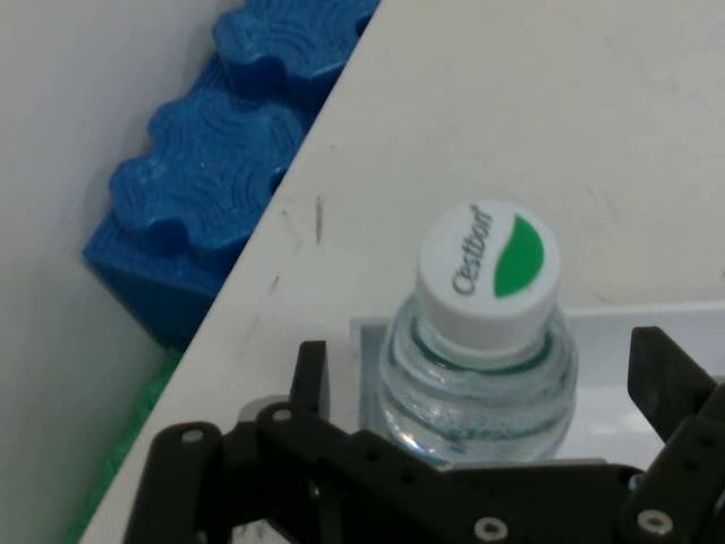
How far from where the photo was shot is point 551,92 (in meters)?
0.417

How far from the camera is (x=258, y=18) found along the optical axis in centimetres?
51.0

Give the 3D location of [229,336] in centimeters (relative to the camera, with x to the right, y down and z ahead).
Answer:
(-6.9, 3.3, 35.2)

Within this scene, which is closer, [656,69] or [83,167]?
[656,69]

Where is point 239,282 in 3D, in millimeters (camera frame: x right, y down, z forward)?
(-66, 6, 368)

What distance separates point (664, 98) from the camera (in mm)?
407

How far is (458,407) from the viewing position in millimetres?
173

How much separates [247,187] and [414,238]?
0.125m

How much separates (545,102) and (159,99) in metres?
0.283

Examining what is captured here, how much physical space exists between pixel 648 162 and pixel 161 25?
0.343m

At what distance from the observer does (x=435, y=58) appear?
441 mm

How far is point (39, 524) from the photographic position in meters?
0.521

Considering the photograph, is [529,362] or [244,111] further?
[244,111]

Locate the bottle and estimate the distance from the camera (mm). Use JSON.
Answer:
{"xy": [487, 340], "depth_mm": 151}

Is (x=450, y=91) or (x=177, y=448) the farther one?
(x=450, y=91)

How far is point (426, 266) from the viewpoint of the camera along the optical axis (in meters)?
0.150

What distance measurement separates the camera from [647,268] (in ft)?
1.150

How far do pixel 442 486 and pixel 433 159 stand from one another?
31.3 cm
